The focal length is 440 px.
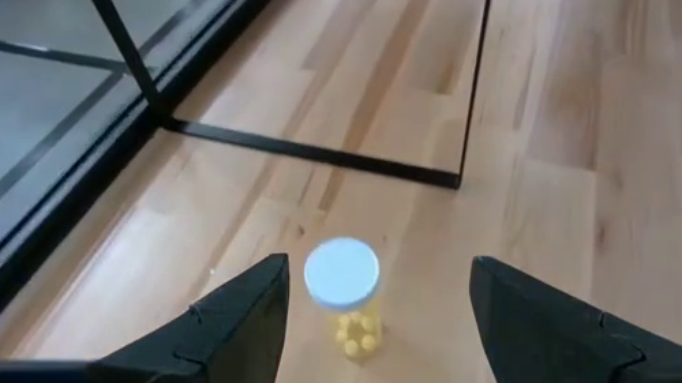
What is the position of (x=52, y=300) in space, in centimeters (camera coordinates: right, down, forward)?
(-14.9, 5.6, 22.8)

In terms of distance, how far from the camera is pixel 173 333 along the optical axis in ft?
0.21

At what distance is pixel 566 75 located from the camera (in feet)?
0.96

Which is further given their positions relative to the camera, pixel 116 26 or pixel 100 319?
pixel 116 26

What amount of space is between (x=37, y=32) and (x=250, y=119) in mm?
2443

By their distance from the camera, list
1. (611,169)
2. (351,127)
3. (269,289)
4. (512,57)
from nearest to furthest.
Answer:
(269,289)
(611,169)
(351,127)
(512,57)

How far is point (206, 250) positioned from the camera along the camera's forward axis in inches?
9.36

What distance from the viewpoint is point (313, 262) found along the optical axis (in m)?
0.15

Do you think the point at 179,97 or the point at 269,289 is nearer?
the point at 269,289

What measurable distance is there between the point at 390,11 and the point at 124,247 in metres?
0.27

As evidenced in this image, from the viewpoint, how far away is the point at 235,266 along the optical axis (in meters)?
0.23

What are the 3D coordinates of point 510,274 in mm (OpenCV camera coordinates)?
(36, 18, 93)

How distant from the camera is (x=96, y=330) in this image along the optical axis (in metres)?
0.21

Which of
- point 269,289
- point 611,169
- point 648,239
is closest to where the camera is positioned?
point 269,289

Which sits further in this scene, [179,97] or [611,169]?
[179,97]

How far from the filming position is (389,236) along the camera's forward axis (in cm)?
23.0

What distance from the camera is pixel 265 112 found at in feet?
1.00

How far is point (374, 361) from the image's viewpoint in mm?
191

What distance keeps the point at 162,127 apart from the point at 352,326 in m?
0.20

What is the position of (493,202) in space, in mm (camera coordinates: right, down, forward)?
(82, 6, 236)

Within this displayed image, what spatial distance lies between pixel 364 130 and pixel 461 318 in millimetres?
133

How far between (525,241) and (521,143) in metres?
0.07

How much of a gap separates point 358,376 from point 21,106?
210.5 centimetres
